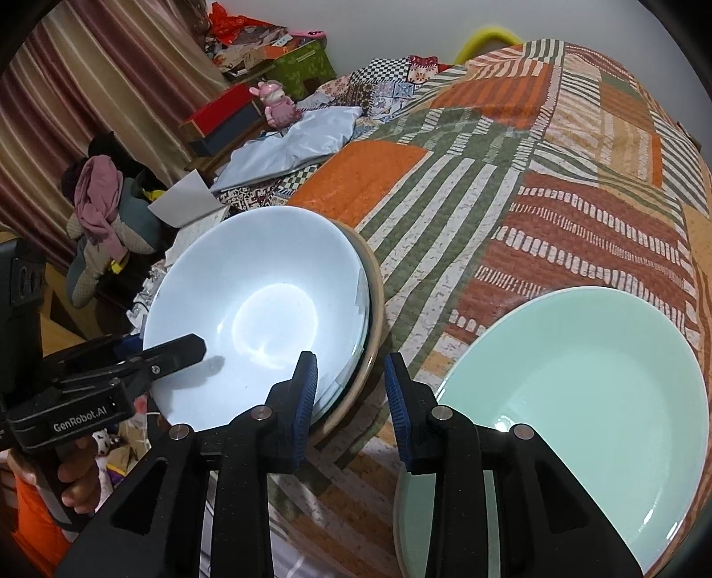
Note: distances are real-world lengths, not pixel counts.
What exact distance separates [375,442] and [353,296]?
0.257 ft

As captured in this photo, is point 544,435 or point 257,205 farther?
point 257,205

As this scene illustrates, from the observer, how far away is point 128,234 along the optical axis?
2.489 ft

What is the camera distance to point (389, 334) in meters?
0.163

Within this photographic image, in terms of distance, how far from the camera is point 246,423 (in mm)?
71

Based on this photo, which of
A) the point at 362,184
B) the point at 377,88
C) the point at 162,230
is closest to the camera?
the point at 362,184

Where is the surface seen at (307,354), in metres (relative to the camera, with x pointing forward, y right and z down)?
(0.115, -0.017, 0.025)

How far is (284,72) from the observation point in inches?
40.42

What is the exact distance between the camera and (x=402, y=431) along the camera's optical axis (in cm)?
7.6

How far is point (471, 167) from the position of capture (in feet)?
0.733

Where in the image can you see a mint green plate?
(579, 400)

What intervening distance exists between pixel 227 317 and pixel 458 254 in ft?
0.547

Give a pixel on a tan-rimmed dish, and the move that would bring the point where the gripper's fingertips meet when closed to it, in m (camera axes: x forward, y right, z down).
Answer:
(373,285), offset (-0.003, 0.010, -0.041)

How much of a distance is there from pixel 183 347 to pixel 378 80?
98.6 cm

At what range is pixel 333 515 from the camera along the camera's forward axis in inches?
4.22

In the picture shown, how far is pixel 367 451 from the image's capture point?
0.420 feet

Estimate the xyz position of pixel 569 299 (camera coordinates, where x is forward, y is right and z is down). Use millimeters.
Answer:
(107, 114, 2)

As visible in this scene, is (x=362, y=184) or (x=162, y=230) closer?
(x=362, y=184)

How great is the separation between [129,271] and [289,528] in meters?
1.145
